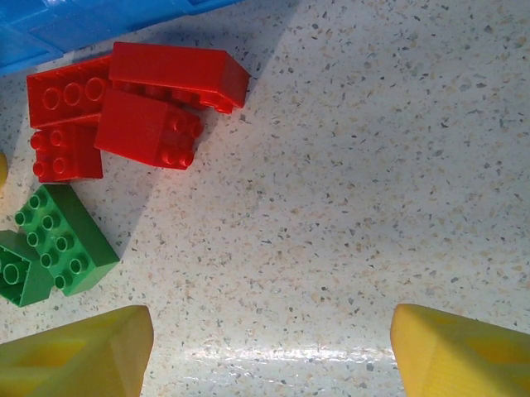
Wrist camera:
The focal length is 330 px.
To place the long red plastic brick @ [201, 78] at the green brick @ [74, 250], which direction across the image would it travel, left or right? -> left
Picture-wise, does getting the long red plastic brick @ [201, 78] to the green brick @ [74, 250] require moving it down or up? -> down
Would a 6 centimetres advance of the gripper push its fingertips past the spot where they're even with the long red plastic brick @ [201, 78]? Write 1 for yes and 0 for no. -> 0
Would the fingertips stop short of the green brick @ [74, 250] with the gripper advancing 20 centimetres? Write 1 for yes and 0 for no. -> 0
